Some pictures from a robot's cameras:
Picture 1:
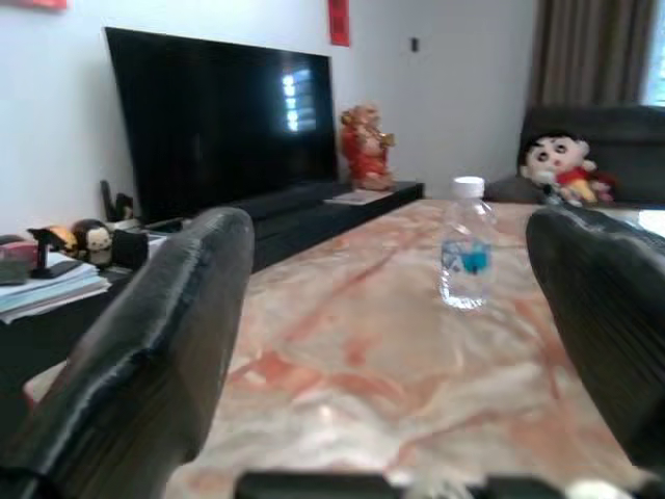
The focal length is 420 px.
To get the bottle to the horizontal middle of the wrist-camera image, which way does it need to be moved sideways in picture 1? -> Left.
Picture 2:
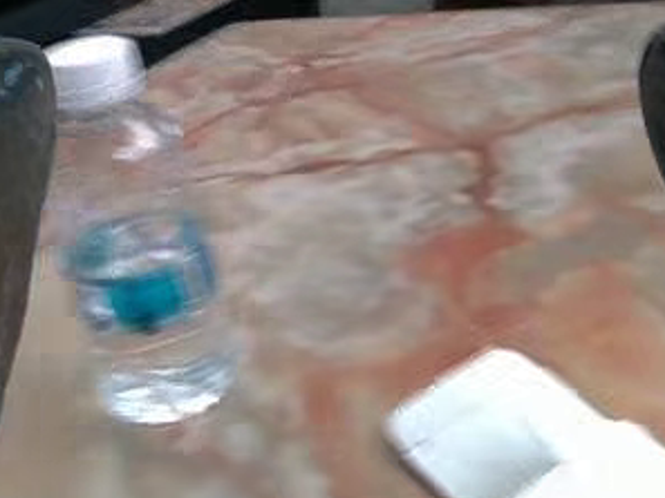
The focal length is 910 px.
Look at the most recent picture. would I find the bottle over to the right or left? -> Left.
